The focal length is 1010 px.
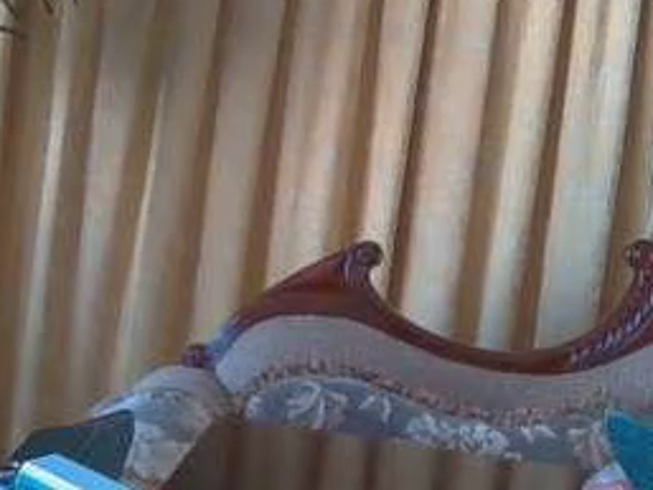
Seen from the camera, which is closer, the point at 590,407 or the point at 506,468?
the point at 506,468

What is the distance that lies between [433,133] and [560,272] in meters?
0.484

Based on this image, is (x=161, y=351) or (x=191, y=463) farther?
(x=161, y=351)

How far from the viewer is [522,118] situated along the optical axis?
254.6 cm

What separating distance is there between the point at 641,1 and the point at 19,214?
170.7 cm

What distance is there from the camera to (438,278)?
258.1 cm

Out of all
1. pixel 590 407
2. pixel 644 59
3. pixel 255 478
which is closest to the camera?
pixel 255 478

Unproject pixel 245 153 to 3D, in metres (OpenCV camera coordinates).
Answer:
(-0.214, -0.241, 2.619)

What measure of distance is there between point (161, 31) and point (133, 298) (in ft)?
2.330

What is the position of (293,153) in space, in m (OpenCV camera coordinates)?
(-0.087, -0.241, 2.615)

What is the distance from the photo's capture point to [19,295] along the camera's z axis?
266.3 cm

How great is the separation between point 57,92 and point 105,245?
1.382ft

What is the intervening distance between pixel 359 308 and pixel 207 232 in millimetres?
723

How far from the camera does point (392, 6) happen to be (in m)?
2.555

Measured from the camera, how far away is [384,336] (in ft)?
6.699

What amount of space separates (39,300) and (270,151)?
2.375 ft

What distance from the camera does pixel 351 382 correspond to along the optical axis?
1840mm

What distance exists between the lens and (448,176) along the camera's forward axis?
2.564 m

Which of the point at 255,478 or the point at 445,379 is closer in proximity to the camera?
the point at 255,478

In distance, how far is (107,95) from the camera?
2.618 m

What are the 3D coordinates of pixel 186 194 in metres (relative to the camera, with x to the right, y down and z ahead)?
(-0.370, -0.136, 2.644)

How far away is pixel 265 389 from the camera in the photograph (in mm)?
1824

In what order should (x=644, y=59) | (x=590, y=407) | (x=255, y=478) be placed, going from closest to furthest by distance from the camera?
(x=255, y=478)
(x=590, y=407)
(x=644, y=59)
